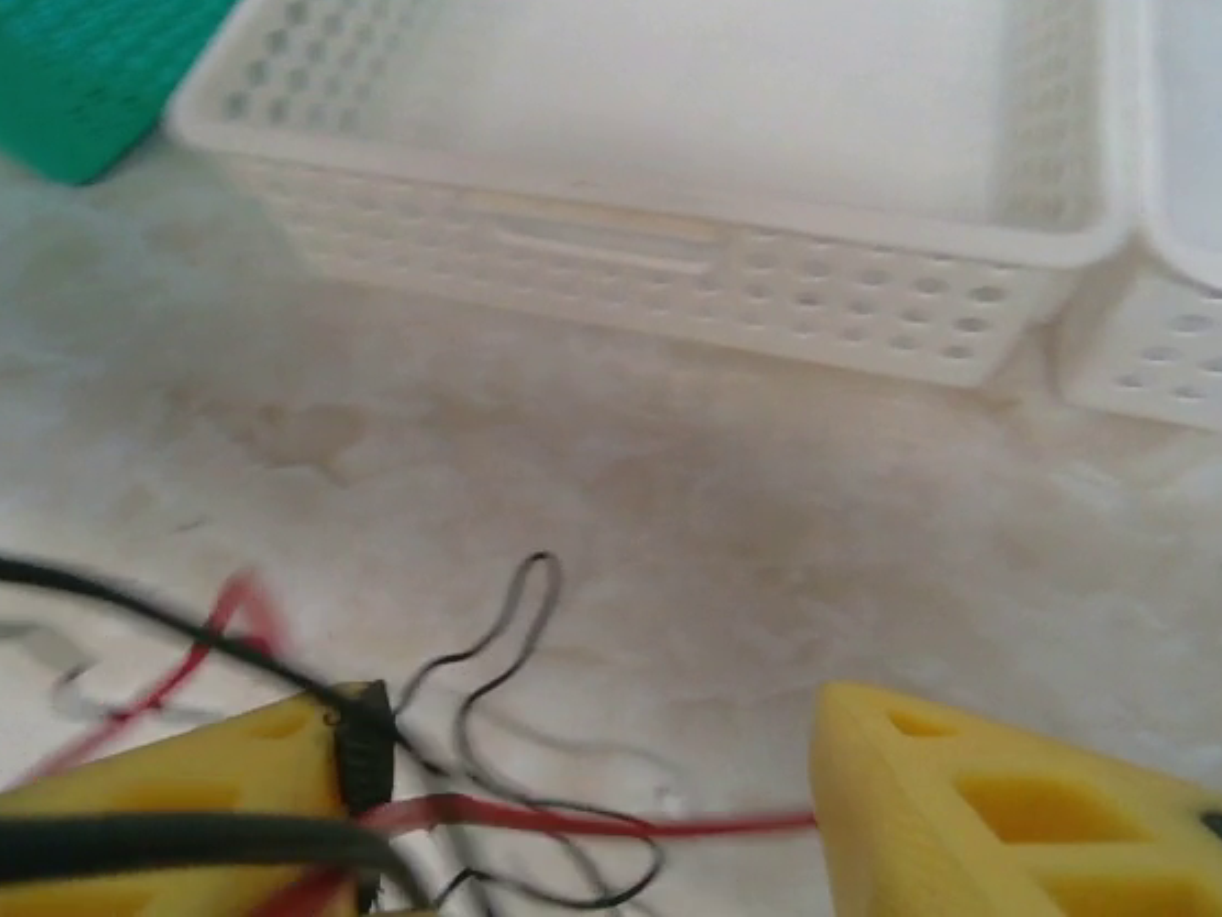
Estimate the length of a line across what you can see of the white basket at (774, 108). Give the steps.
Physical size ≈ 25.0 cm
Edges: (174, 123), (1117, 123)
Size in pixels = 1117 - 174 = 943 px
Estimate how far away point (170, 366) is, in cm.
30.2
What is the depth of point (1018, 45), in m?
0.33
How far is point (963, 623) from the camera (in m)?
0.23
